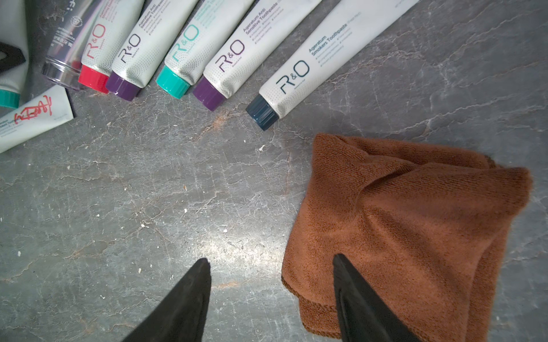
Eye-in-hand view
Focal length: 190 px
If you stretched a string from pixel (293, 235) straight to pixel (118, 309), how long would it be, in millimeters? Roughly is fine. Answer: My estimate is 256 millimeters.
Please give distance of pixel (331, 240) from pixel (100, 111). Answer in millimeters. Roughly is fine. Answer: About 309 millimeters, straight-line.
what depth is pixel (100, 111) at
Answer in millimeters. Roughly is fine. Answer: The camera is 246 millimeters from pixel (100, 111).
